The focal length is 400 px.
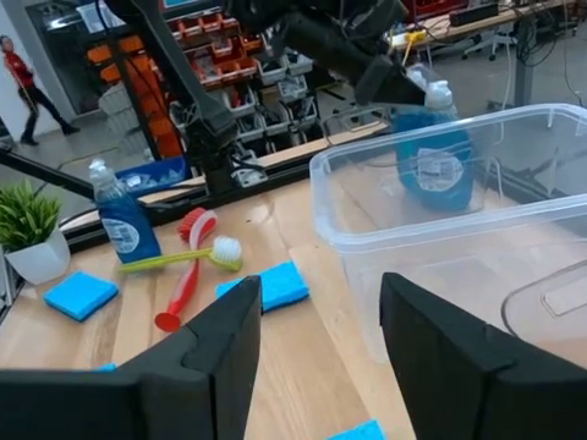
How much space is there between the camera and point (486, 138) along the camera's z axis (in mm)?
415

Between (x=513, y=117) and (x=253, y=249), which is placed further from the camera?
(x=253, y=249)

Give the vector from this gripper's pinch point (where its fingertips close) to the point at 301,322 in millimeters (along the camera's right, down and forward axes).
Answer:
(2, 90, 313)

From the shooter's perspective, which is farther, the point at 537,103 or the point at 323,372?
the point at 537,103

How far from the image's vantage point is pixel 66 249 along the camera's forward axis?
645 mm

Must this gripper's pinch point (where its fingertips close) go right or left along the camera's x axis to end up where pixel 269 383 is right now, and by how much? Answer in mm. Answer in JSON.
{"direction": "left", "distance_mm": 29}

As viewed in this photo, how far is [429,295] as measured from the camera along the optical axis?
3.60 inches

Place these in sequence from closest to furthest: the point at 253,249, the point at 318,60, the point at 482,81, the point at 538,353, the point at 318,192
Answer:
the point at 538,353 → the point at 318,192 → the point at 318,60 → the point at 253,249 → the point at 482,81

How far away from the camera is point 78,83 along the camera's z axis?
5.191m

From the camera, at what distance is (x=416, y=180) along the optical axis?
0.442m

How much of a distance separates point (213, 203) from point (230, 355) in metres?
0.666

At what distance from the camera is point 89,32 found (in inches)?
93.89

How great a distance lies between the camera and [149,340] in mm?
448

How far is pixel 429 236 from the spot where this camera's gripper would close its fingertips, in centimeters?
17.3

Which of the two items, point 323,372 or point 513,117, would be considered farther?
point 513,117

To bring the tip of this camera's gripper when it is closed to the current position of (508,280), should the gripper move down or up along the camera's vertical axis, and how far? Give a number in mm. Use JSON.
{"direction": "down", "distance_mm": 24}

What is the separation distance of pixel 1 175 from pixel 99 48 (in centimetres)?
218.6

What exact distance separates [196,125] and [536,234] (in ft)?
1.707

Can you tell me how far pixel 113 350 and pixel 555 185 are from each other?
20.20 inches

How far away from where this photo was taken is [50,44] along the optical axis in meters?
4.930

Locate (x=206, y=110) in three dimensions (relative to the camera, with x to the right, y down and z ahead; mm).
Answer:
(-144, -179, 643)

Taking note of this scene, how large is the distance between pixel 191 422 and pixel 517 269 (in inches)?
11.46

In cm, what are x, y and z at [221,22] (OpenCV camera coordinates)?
(-37.6, -103.0, 205.0)

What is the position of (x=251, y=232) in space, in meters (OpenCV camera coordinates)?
(-0.066, 0.020, 0.615)

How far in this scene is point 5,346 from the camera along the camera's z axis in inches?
19.53

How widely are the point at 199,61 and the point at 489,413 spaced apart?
92.13 inches

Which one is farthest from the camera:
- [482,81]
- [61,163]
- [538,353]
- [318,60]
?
[61,163]
